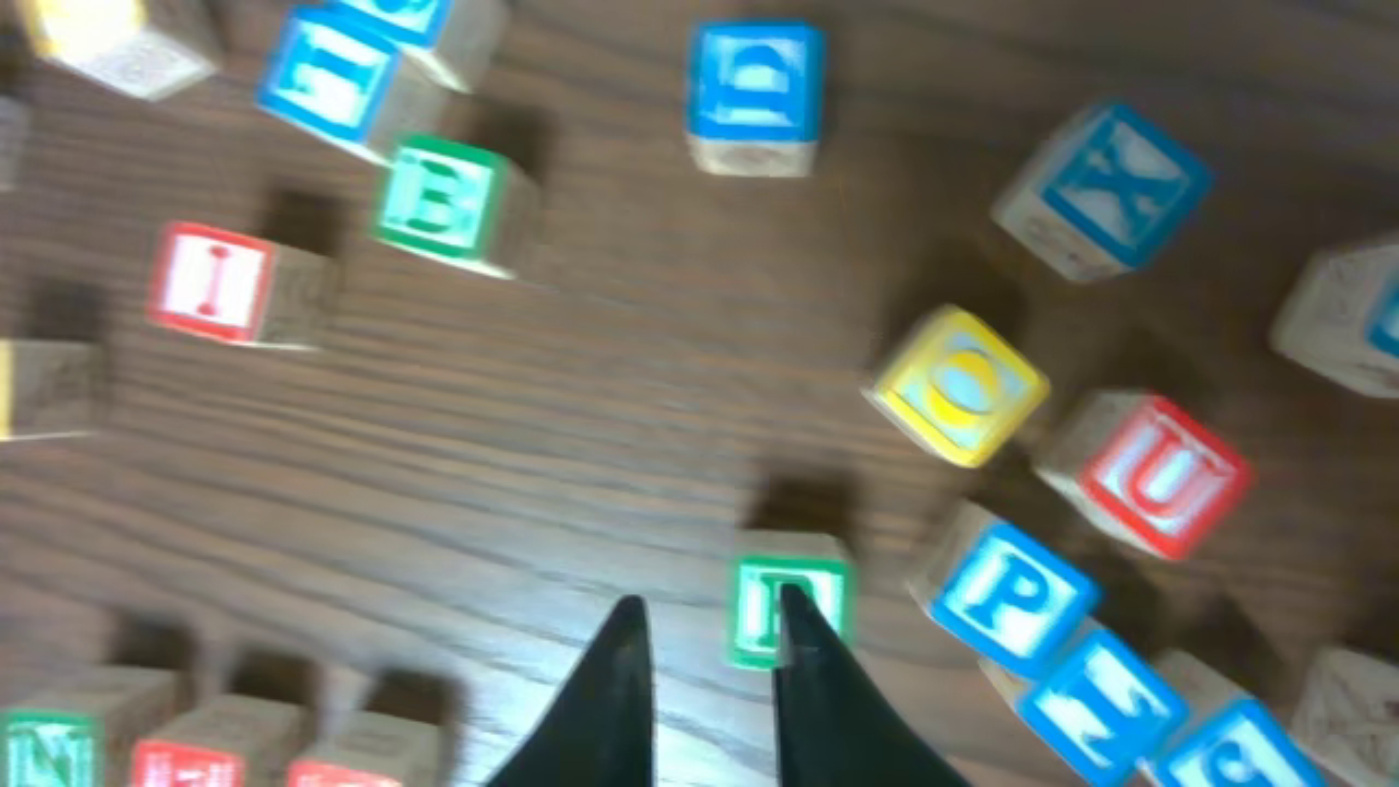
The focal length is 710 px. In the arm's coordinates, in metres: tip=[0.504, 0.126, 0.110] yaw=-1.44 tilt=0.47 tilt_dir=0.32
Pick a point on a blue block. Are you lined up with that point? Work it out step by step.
Blue block: pixel (1017, 597)
Spot straight below the gripper: (730, 519)
Gap right in the image ≈ 0.072 m
Gap up in the image ≈ -0.012 m
Image right, in the arm's axes = (cos(yaw), sin(yaw)) = (cos(-1.44), sin(-1.44)) = (0.130, -0.991)
Image up, in the arm's axes = (-sin(yaw), cos(yaw)) = (0.991, 0.130)
Move = gap right * image right + gap up * image up = 0.072 * (0.130, -0.991) + (-0.012) * (0.991, 0.130) = (-0.003, -0.073) m
New position = tip + move = (0.504, 0.126) + (-0.003, -0.073) = (0.501, 0.053) m
Distance to move = sqrt((-0.003)^2 + (-0.073)^2) = 0.073 m
Lined up (within 0.02 m)? 0.073 >= 0.02, so no
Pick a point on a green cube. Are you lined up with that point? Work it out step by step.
Green cube: pixel (783, 558)
Spot straight below the gripper: (730, 519)
Gap right in the image ≈ 0.014 m
Gap up in the image ≈ -0.005 m
Image right, in the arm's axes = (cos(yaw), sin(yaw)) = (cos(-1.44), sin(-1.44)) = (0.130, -0.991)
Image up, in the arm's axes = (-sin(yaw), cos(yaw)) = (0.991, 0.130)
Move = gap right * image right + gap up * image up = 0.014 * (0.130, -0.991) + (-0.005) * (0.991, 0.130) = (-0.003, -0.015) m
New position = tip + move = (0.504, 0.126) + (-0.003, -0.015) = (0.501, 0.111) m
Distance to move = sqrt((-0.003)^2 + (-0.015)^2) = 0.015 m
Lined up (within 0.02 m)? 0.015 < 0.02, so yes
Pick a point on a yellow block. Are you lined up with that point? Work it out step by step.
Yellow block: pixel (958, 390)
Spot straight below the gripper: (730, 519)
Gap right in the image ≈ 0.057 m
Gap up in the image ≈ 0.038 m
Image right, in the arm's axes = (cos(yaw), sin(yaw)) = (cos(-1.44), sin(-1.44)) = (0.130, -0.991)
Image up, in the arm's axes = (-sin(yaw), cos(yaw)) = (0.991, 0.130)
Move = gap right * image right + gap up * image up = 0.057 * (0.130, -0.991) + 0.038 * (0.991, 0.130) = (0.045, -0.052) m
New position = tip + move = (0.504, 0.126) + (0.045, -0.052) = (0.549, 0.074) m
Distance to move = sqrt(0.045^2 + (-0.052)^2) = 0.069 m
Lined up (within 0.02 m)? 0.069 >= 0.02, so no
